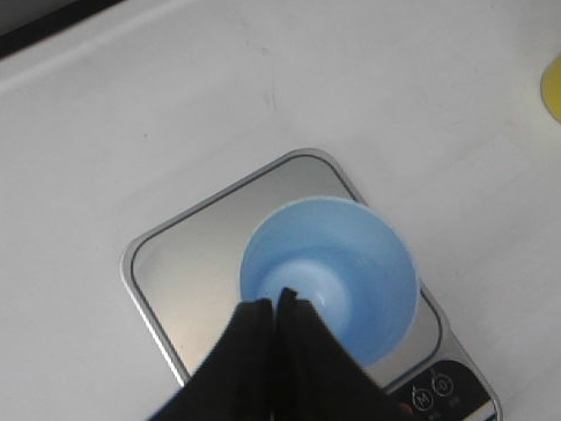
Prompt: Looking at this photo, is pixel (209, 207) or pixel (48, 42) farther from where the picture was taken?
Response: pixel (48, 42)

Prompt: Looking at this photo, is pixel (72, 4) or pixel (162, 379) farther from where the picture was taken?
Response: pixel (72, 4)

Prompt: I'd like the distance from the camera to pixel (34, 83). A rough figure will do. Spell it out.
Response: thirty-eight centimetres

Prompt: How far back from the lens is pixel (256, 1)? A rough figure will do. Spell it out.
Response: forty-two centimetres

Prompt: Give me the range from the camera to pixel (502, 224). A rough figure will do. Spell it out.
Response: thirty-eight centimetres

